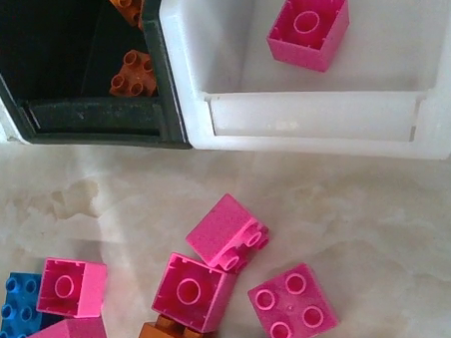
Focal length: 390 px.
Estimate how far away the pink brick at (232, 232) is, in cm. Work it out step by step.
Physical span: about 3.1 cm
Edge pixels: (204, 261), (251, 214)
Span in pixels = sqrt((251 - 204)^2 + (261 - 214)^2) = 66 px
Depth = focal length * physical span / span in pixels = 390 * 3.1 / 66 = 18.3 cm
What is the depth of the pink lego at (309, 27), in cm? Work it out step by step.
Physical span: about 3.5 cm
Edge pixels: (280, 14), (339, 42)
Span in pixels = sqrt((339 - 280)^2 + (42 - 14)^2) = 65 px
Depth = focal length * physical span / span in pixels = 390 * 3.5 / 65 = 21.0 cm
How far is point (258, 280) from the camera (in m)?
0.209
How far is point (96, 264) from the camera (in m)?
0.232
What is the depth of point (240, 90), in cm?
23.2
